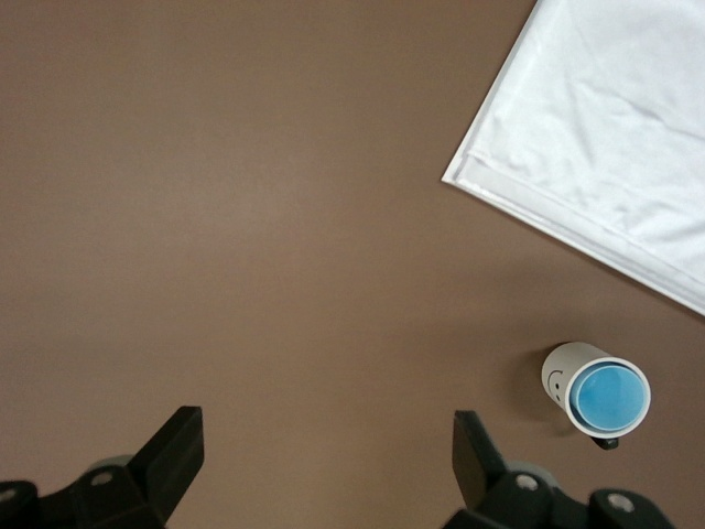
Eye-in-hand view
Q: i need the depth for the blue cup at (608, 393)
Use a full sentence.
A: The z-distance from the camera to the blue cup at (608, 393) is 48.1 centimetres.
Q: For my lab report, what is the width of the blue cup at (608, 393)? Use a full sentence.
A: The blue cup at (608, 393) measures 8.1 centimetres across.
